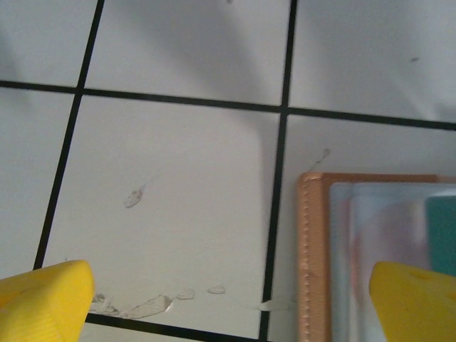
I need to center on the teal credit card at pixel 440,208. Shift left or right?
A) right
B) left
A
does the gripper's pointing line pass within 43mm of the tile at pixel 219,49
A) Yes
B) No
B
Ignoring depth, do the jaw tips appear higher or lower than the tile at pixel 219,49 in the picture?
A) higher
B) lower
B
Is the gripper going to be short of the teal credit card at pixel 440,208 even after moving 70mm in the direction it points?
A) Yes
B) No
B
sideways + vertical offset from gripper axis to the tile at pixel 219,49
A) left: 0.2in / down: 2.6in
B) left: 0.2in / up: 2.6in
B
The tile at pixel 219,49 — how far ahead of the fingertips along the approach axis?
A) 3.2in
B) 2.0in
A
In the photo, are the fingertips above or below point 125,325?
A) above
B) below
A
